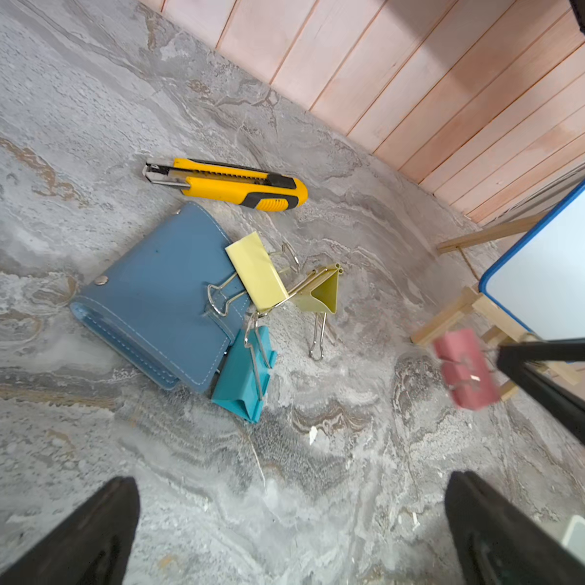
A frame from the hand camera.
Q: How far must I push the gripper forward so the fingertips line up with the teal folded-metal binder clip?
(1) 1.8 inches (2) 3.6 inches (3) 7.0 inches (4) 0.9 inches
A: 2
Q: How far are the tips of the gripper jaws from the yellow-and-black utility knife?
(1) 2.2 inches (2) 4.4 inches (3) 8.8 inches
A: 3
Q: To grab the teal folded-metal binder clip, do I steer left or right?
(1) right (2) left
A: 2
